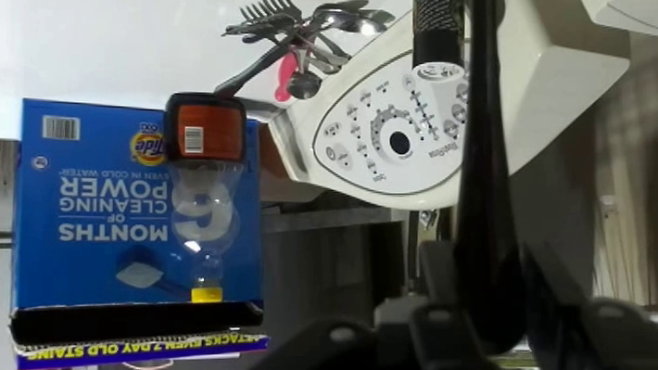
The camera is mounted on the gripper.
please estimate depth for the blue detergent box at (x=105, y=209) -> 84.9 cm.
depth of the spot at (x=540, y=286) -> The depth is 14.8 cm.
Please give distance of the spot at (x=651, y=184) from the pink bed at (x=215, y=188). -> I don't see any pink bed in this image.
